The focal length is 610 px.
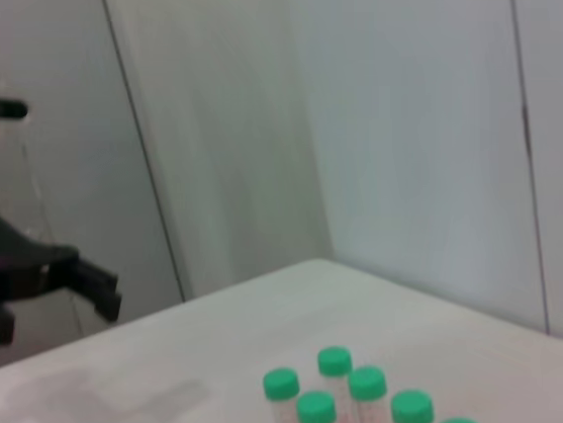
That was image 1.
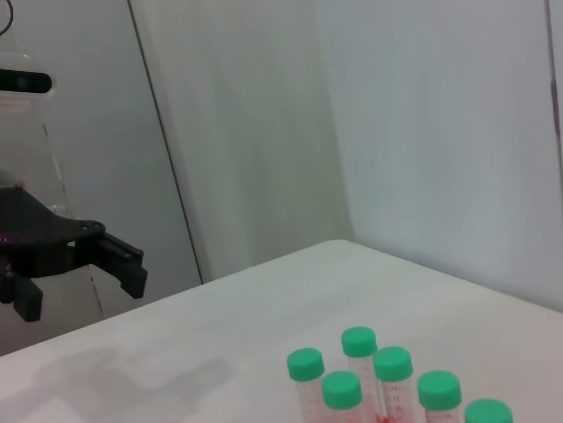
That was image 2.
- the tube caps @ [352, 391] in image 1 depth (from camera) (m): 0.39
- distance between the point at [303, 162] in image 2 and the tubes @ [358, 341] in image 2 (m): 0.81
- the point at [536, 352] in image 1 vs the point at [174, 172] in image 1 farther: point at [174, 172] in image 1
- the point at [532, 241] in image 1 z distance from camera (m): 0.58
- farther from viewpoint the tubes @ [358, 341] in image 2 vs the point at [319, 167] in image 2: point at [319, 167] in image 2
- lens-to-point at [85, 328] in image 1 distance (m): 1.82
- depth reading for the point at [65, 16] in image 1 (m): 1.71
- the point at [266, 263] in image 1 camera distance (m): 1.37
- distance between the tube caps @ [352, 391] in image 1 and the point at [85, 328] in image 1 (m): 1.57
